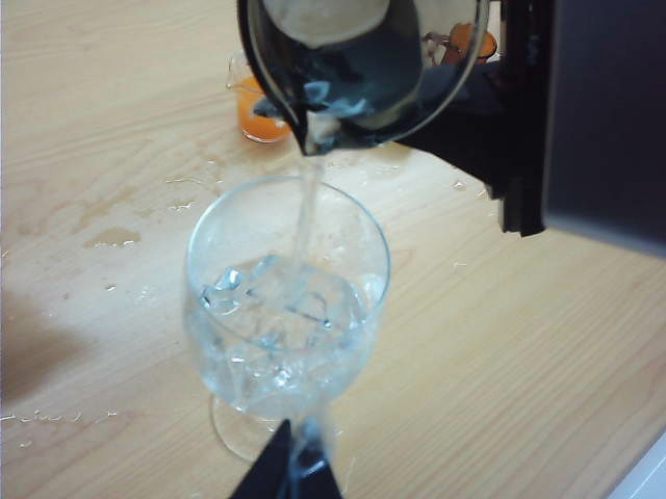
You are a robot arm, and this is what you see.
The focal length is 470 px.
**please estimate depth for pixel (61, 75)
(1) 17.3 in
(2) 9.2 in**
(1) 17.3 in

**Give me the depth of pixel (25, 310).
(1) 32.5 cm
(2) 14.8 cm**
(1) 32.5 cm

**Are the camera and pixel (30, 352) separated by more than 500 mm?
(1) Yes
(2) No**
(2) No

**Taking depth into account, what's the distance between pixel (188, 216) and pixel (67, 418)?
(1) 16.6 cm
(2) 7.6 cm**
(1) 16.6 cm

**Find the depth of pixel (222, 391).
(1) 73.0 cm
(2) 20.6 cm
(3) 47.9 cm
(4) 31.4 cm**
(4) 31.4 cm

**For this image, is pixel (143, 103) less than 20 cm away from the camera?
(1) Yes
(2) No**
(2) No

